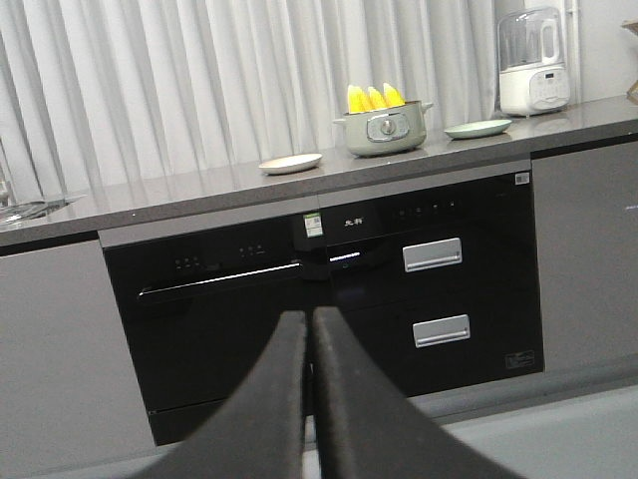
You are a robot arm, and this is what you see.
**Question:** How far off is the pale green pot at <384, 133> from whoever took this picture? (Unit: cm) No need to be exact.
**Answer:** Depth: 140 centimetres.

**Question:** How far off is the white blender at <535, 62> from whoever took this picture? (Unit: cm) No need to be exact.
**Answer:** Depth: 176 centimetres.

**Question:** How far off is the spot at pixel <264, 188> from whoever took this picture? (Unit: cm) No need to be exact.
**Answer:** Depth: 131 centimetres.

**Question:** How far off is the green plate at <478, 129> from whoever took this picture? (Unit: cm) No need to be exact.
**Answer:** Depth: 156 centimetres.

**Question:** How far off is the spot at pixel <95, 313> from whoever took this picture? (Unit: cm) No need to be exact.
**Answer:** Depth: 135 centimetres.

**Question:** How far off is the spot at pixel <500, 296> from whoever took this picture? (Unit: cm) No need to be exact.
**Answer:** Depth: 145 centimetres.

